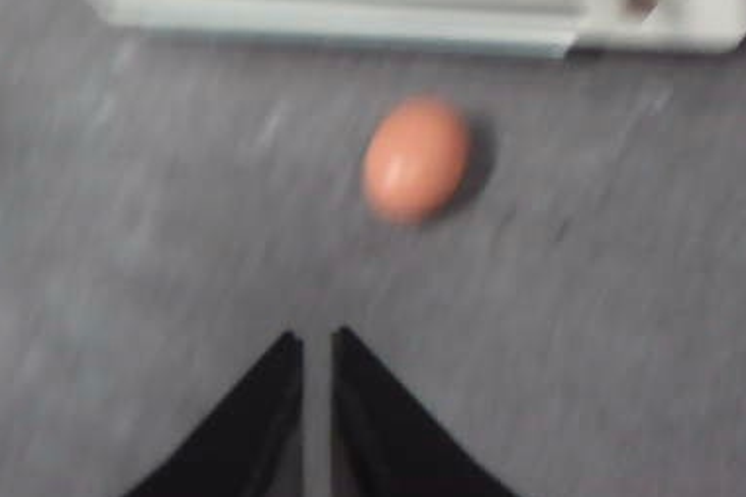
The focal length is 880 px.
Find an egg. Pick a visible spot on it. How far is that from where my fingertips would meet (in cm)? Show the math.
Where the fingertips would meet: at (319, 357), depth: about 12.3 cm
Egg: at (417, 158), depth: about 37.6 cm
Forward = object depth - fingertip depth = 37.6 - 12.3 = 25.3 cm
Right of the fingertips: about 4.4 cm
Down from the fingertips: about -2.4 cm
Straight-line distance = sqrt(forward^2 + right^2 + down^2) = sqrt(25.3^2 + 4.4^2 + (-2.4)^2) = 25.8 cm
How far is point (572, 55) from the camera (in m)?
0.421
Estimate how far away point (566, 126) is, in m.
0.398
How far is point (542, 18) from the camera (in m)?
0.394
